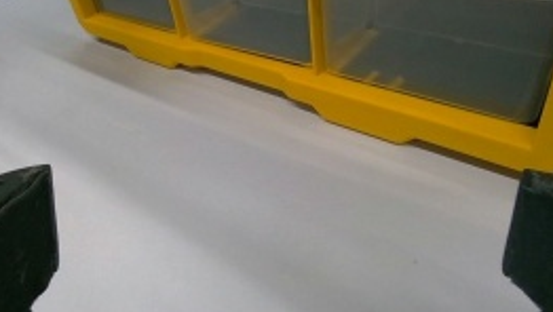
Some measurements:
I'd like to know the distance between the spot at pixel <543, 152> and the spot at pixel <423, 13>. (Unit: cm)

About 8.3cm, straight-line.

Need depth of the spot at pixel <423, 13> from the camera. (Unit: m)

Roughly 0.223m from the viewpoint.

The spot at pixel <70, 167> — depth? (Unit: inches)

It's about 11.0in away.

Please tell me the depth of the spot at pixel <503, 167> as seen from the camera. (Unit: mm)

237mm, roughly.

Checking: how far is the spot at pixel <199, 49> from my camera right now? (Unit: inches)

Roughly 12.9in.

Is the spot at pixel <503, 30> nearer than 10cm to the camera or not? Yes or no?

No.

